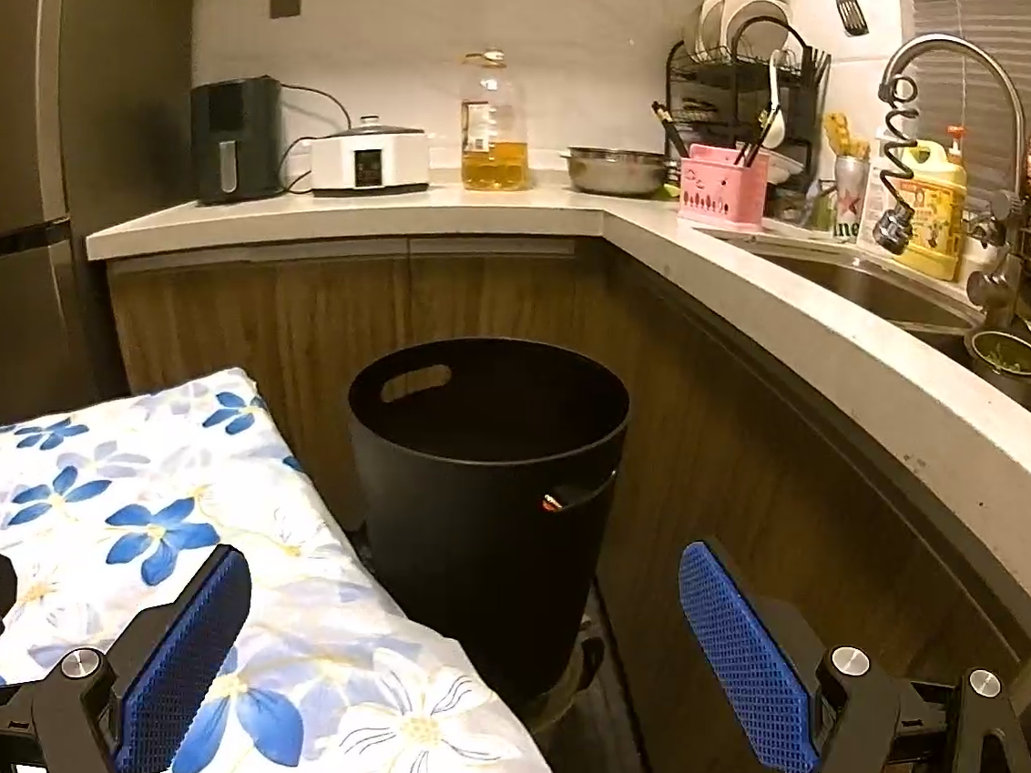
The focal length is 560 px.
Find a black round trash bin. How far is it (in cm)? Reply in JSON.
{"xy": [486, 483], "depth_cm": 33.8}
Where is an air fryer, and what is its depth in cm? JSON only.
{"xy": [236, 137], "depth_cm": 109.6}
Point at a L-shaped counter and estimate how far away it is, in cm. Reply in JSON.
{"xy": [564, 206], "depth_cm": 93.1}
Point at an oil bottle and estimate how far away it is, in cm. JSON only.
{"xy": [493, 124], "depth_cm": 114.0}
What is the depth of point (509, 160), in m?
1.175
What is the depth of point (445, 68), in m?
1.265
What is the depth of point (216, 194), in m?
1.109
